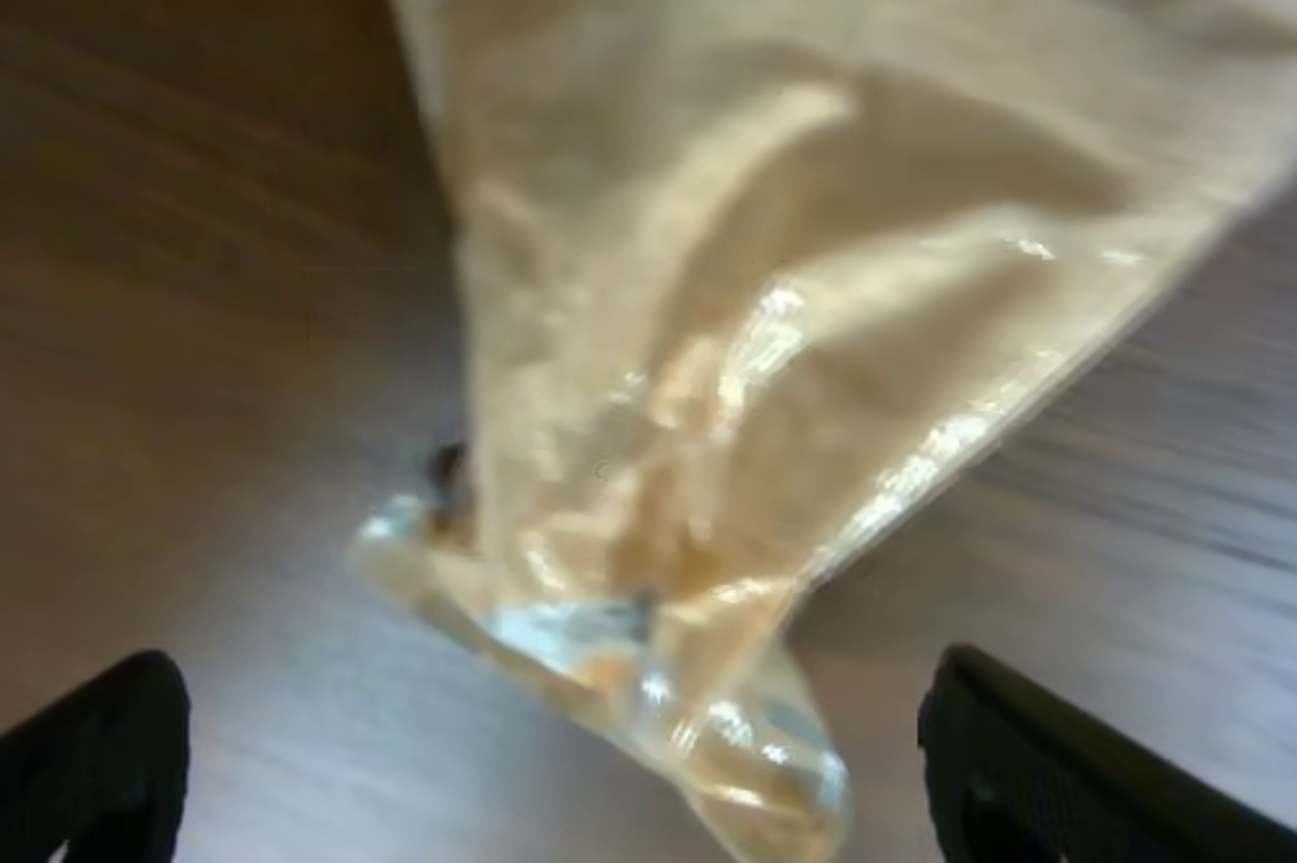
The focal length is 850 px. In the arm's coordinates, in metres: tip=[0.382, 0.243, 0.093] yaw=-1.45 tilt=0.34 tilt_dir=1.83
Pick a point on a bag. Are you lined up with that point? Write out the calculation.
Bag: pixel (794, 318)
Where the gripper would land: (738, 345)
Error right in the picture ~ 0.010 m
Error up in the picture ~ 0.008 m
Picture right, in the arm's axes = (cos(yaw), sin(yaw)) = (cos(-1.45), sin(-1.45)) = (0.121, -0.993)
Picture up, in the arm's axes = (-sin(yaw), cos(yaw)) = (0.993, 0.121)
Move = error right * picture right + error up * picture up = 0.010 * (0.121, -0.993) + 0.008 * (0.993, 0.121) = (0.009, -0.009) m
Goal = tip + move = (0.382, 0.243) + (0.009, -0.009) = (0.391, 0.234) m
Length of the move = sqrt(0.009**2 + (-0.009)**2) = 0.013 m
Lined up (within 0.02 m)? 0.013 < 0.02, so yes
